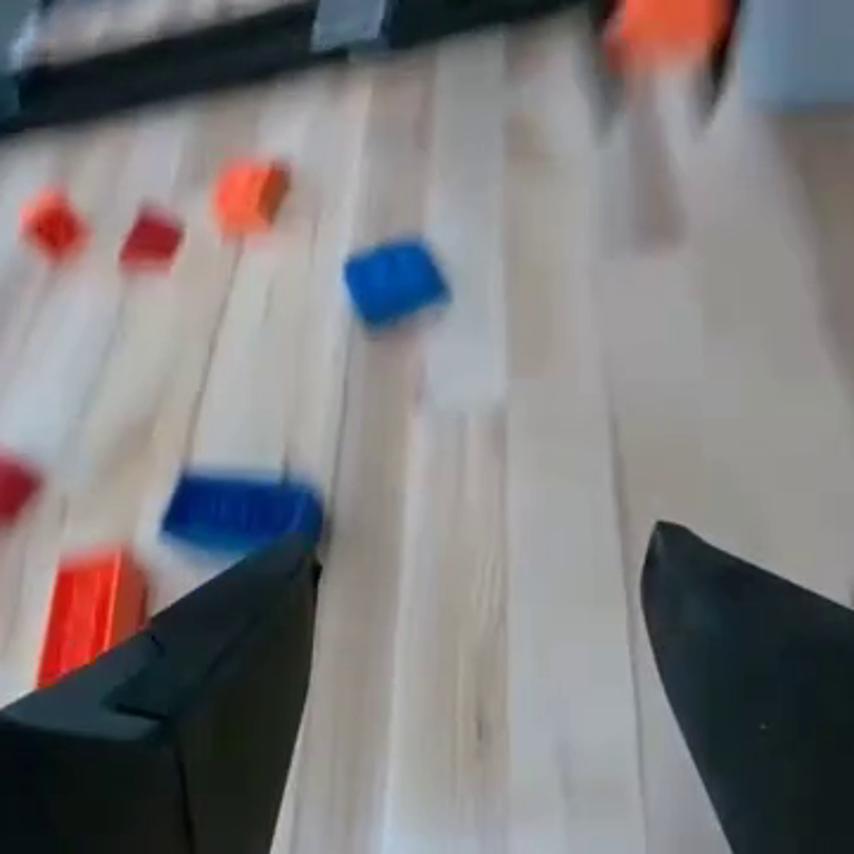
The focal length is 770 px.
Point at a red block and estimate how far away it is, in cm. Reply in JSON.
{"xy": [1, 482], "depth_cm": 37.8}
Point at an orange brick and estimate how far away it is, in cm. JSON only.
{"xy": [252, 179], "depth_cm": 45.4}
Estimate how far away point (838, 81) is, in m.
0.378
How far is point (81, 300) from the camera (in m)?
0.466
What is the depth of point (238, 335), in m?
0.412
